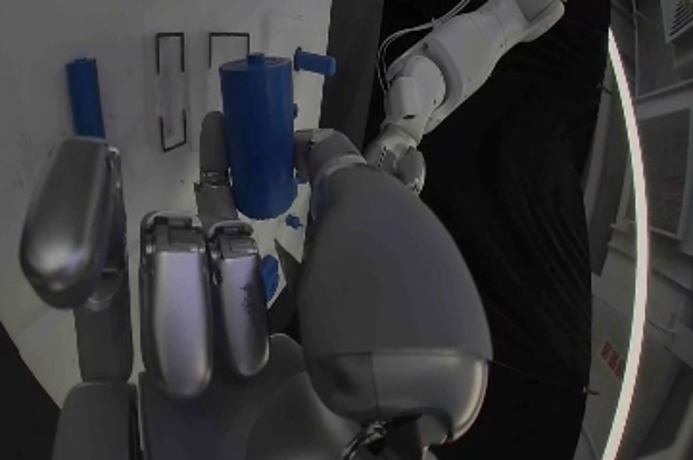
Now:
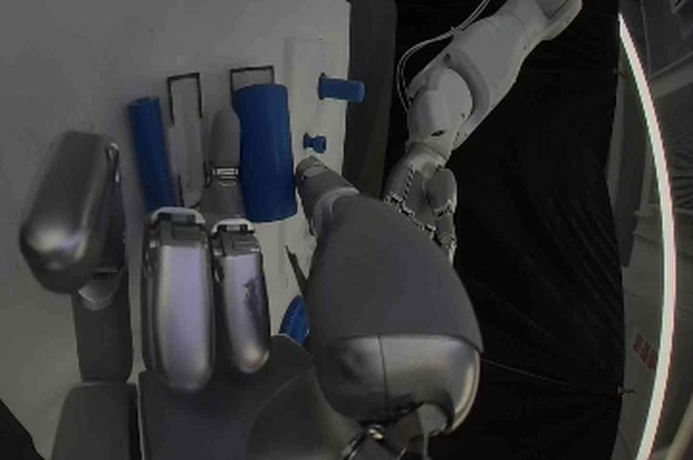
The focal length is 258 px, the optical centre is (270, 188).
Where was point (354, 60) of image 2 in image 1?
[333, 40]
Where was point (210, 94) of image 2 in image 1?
[191, 51]
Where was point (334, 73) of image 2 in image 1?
[311, 49]
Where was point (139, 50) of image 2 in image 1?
[133, 11]
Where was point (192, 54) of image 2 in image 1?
[179, 19]
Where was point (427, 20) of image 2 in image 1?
[414, 11]
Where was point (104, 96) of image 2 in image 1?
[102, 48]
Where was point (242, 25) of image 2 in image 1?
out of view
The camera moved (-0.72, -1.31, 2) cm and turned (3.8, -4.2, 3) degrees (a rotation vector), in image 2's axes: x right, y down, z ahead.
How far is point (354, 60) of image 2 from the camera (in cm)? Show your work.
Same point in image 1: (333, 40)
Lens distortion: too large to triangulate
Depth by eye ≈ 33.7 cm
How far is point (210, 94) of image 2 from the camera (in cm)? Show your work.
Same point in image 1: (191, 51)
Lens distortion: too large to triangulate
Depth by eye ≈ 12.8 cm
